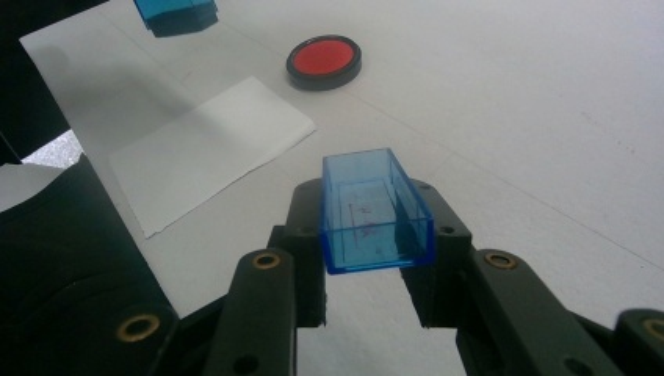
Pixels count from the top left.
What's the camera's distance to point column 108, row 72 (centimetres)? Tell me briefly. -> Point column 108, row 72 sits about 37.3 centimetres away.
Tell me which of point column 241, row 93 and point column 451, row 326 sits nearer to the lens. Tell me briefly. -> Closer: point column 451, row 326
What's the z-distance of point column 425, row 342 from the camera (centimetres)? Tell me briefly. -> Maybe 16.8 centimetres.
